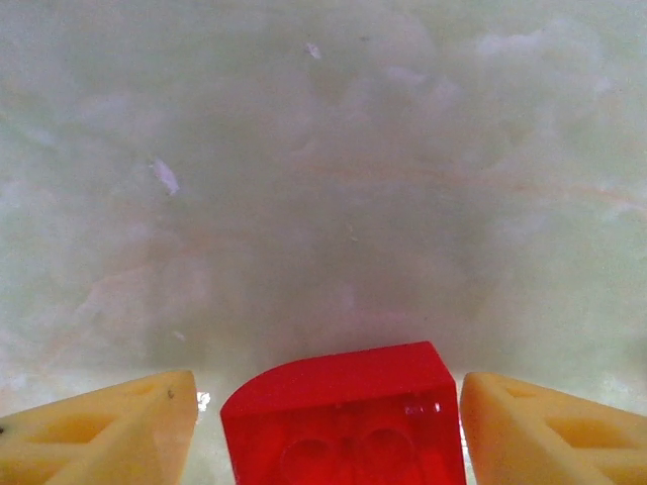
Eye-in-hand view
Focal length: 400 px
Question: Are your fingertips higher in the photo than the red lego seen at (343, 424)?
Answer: Yes.

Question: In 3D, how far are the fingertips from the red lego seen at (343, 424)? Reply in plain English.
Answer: Roughly 16 mm.

